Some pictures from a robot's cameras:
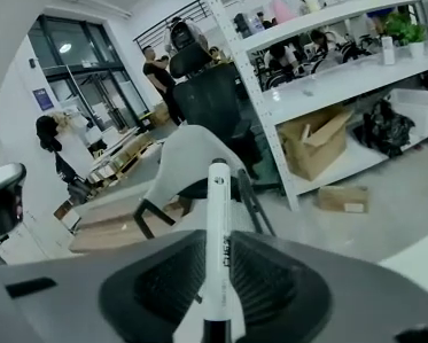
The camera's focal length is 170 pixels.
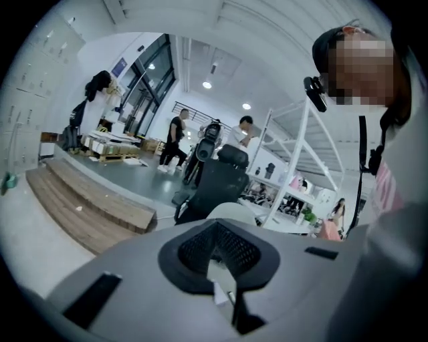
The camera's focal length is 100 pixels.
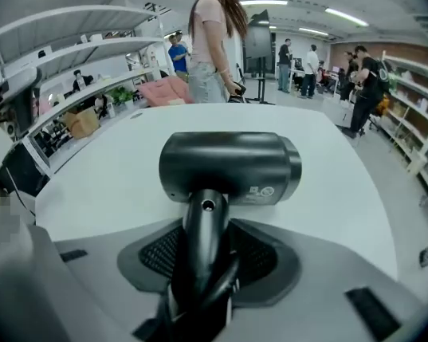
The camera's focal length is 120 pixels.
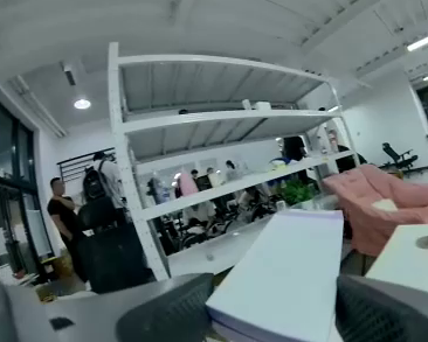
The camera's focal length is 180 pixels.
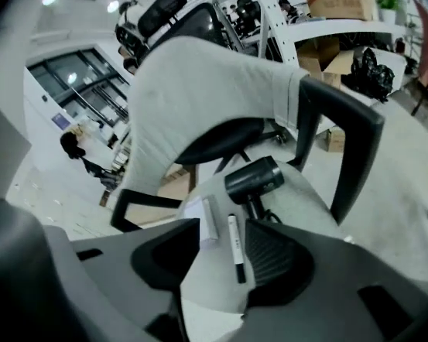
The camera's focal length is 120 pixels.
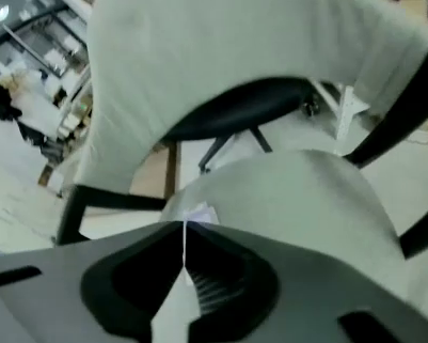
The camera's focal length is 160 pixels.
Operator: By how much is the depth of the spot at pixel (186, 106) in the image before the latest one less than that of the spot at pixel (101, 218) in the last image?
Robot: 86 centimeters
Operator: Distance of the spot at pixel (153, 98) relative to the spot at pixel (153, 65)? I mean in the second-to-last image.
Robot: 9 centimeters
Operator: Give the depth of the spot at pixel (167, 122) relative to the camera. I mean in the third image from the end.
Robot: 94 centimeters
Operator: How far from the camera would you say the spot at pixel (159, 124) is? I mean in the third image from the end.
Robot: 93 centimeters
